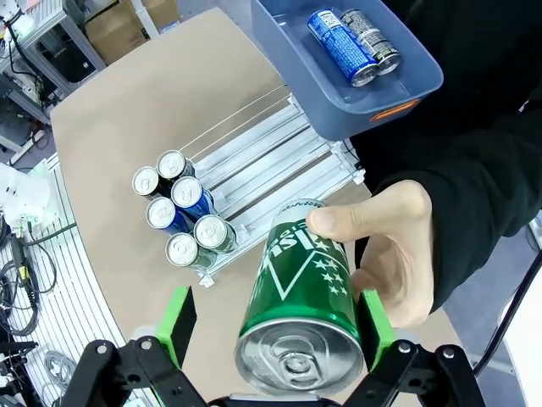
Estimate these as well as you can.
Input: Let me know the depth of the spot at [82, 153].
[A] 1126 millimetres [B] 665 millimetres [C] 393 millimetres [D] 232 millimetres
Output: B
Input: In terms of distance from the camera, by what margin does the spot at [106, 40] exceed the spot at [471, 91]?
[A] 638 millimetres [B] 373 millimetres [C] 1093 millimetres [D] 218 millimetres
Output: C
Input: What is the distance between the camera and the spot at [131, 26]?
[A] 1488 millimetres [B] 783 millimetres
Output: A
Input: How much distance separates the camera from the spot at [57, 50]?
[A] 7144 millimetres [B] 1597 millimetres [C] 3378 millimetres
Output: B
Input: Checking: how far is the spot at [221, 385] from my camera right now?
[A] 527 millimetres [B] 370 millimetres
Output: A
